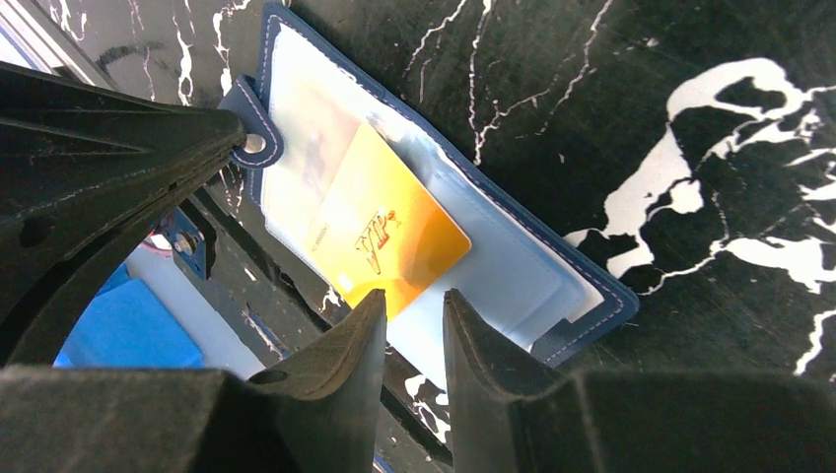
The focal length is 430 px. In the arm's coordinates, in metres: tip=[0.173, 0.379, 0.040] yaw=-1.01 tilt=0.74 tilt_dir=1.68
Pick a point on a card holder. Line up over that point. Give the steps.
Card holder: at (547, 298)
Where the gripper would land: (420, 272)
Offset right in the picture ≈ 0.046 m
Offset up in the picture ≈ 0.007 m (measured in the arm's xy plane; from this camera angle, the point appears below the landing spot)
Picture right, in the arm's axes = (cos(yaw), sin(yaw)) = (cos(-1.01), sin(-1.01)) = (0.532, -0.847)
Picture up, in the arm's axes = (-sin(yaw), cos(yaw)) = (0.847, 0.532)
Move = offset right · picture right + offset up · picture up = 0.046 · (0.532, -0.847) + 0.007 · (0.847, 0.532) = (0.030, -0.035) m
New position = tip + move = (0.173, 0.379) + (0.030, -0.035) = (0.203, 0.344) m
Distance to move = √(0.030² + (-0.035)²) = 0.046 m
Lined up before the move (within 0.02 m)? 0.046 ≥ 0.02, so no
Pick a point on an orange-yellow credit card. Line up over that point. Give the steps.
Orange-yellow credit card: at (387, 241)
Where the gripper would land: (420, 272)
Offset right in the picture ≈ -0.015 m
Offset up in the picture ≈ 0.007 m
Picture right, in the arm's axes = (cos(yaw), sin(yaw)) = (cos(-1.01), sin(-1.01)) = (0.532, -0.847)
Picture up, in the arm's axes = (-sin(yaw), cos(yaw)) = (0.847, 0.532)
Move = offset right · picture right + offset up · picture up = -0.015 · (0.532, -0.847) + 0.007 · (0.847, 0.532) = (-0.002, 0.016) m
New position = tip + move = (0.173, 0.379) + (-0.002, 0.016) = (0.171, 0.395) m
Distance to move = √((-0.002)² + 0.016²) = 0.016 m
Lined up before the move (within 0.02 m)? 0.016 < 0.02, so yes
